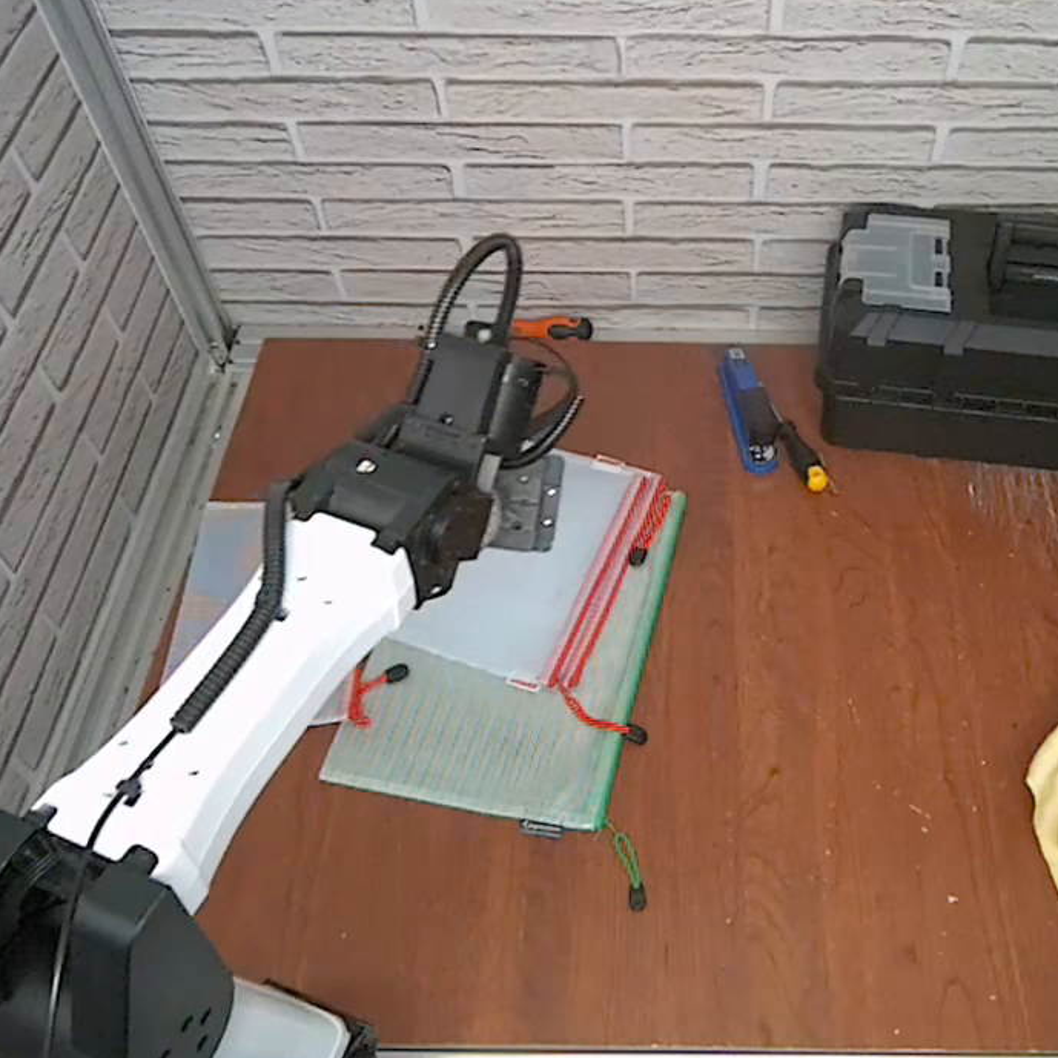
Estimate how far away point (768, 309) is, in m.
1.25
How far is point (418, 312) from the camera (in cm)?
125.2
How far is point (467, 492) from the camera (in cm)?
58.2
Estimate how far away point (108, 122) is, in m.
1.02
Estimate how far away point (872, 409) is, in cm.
104.2
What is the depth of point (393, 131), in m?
1.08
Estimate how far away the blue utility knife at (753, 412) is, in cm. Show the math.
True size ≈ 14.4 cm
Opposite edges: (734, 346), (772, 478)
Size in pixels = √((772 − 734)² + (478 − 346)²) = 137 px
Focal length ≈ 1110 px
Depth = focal length × true size / size in pixels = 1110 × 14.4 / 137 = 116.7 cm
